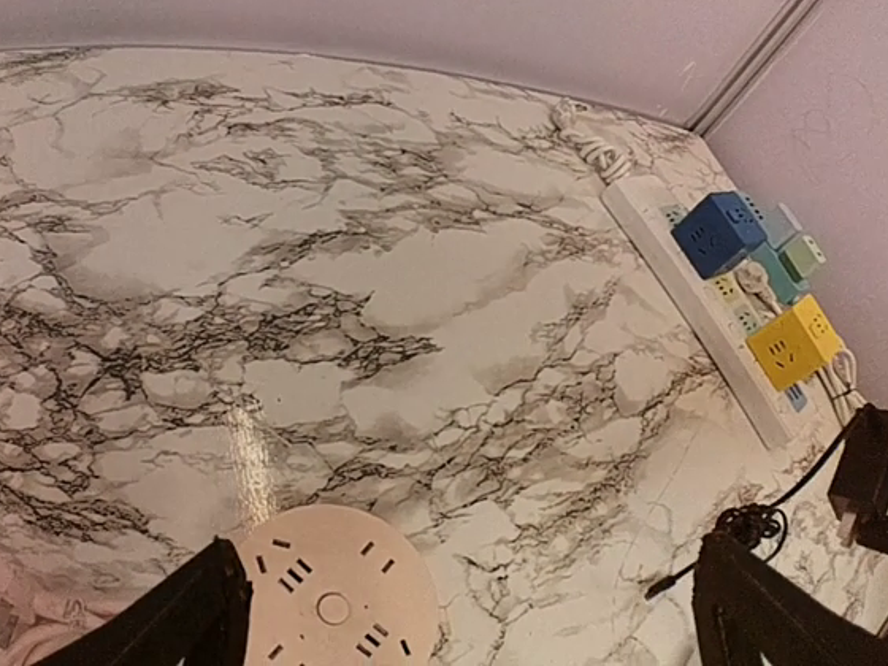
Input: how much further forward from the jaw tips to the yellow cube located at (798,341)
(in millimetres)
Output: roughly 287 mm
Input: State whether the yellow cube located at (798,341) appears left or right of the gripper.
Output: right
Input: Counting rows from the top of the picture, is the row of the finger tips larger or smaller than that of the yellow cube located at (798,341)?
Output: larger
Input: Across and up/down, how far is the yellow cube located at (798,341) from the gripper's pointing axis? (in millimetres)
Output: 286 mm right, 116 mm down
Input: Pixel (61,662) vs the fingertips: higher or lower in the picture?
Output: lower
